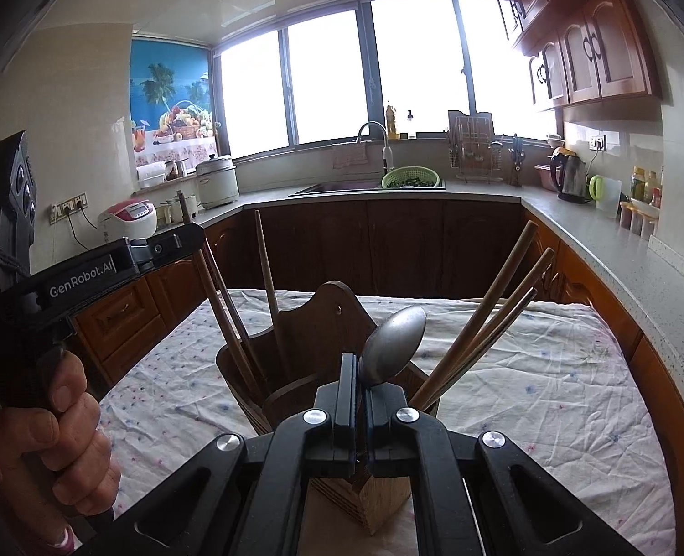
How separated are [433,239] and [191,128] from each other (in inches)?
77.49

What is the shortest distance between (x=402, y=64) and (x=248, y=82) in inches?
49.15

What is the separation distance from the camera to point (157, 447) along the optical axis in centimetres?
23.9

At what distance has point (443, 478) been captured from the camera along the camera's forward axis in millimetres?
51

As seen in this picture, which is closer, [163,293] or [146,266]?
[146,266]

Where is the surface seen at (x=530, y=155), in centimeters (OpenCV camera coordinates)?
(107.8, -72.5, 124.6)

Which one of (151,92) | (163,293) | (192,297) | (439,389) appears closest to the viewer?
(439,389)

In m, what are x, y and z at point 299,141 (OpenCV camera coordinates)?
(-0.335, -1.058, 1.986)

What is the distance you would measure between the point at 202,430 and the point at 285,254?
131.6 centimetres

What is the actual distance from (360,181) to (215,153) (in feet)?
4.441

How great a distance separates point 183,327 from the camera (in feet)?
1.587

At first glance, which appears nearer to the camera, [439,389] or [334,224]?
[439,389]

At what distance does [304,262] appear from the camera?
5.003 ft

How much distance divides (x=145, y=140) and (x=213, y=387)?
1893 mm

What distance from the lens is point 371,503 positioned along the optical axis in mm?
117

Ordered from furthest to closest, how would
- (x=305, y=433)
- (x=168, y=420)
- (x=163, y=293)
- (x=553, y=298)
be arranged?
(x=163, y=293) → (x=553, y=298) → (x=168, y=420) → (x=305, y=433)

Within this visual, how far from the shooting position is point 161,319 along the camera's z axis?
100.8cm

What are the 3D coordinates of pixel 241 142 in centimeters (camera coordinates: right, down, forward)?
(-86.7, -116.8, 210.7)

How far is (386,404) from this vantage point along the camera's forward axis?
88mm

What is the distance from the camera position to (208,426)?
0.274 m

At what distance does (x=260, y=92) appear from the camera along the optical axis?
186.3 cm

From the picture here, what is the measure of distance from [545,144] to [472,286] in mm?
1098

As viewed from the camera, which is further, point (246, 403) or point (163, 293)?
point (163, 293)
